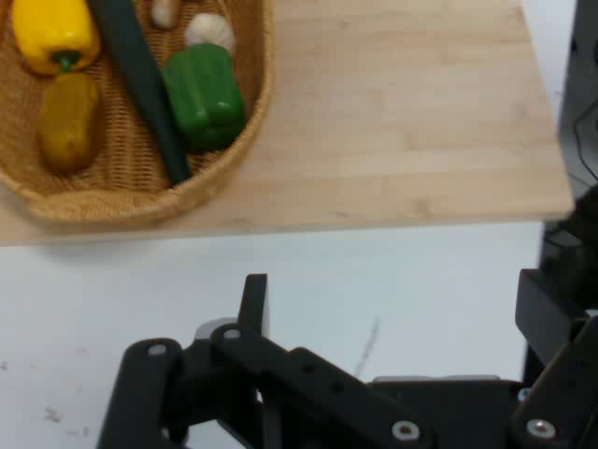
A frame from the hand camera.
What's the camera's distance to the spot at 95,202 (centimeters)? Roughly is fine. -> 46
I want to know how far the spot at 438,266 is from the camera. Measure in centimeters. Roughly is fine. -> 49
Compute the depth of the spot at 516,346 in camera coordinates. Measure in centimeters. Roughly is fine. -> 46
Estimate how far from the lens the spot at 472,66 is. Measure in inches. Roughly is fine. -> 23
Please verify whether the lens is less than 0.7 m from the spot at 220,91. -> yes
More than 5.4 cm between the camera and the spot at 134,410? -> yes
